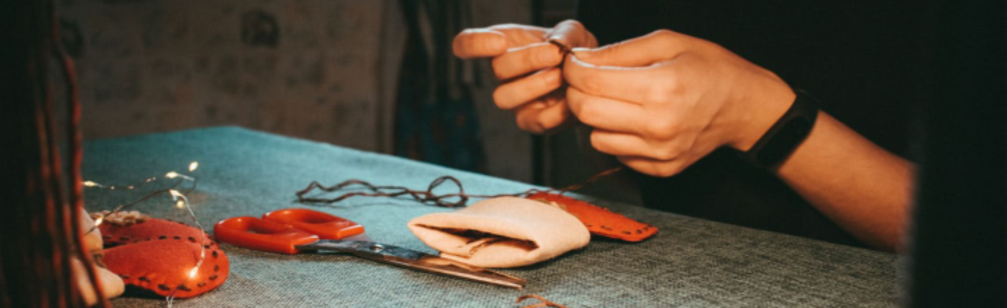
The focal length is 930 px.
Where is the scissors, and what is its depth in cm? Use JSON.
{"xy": [332, 240], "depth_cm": 55.5}
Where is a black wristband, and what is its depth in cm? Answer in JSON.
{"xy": [785, 133], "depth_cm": 65.0}
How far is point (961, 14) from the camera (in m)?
0.265
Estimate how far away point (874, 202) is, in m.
0.676
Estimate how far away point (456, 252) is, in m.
0.517
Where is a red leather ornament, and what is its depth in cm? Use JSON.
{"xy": [599, 219], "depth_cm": 57.1}
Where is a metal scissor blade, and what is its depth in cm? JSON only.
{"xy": [414, 262], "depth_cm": 50.8}
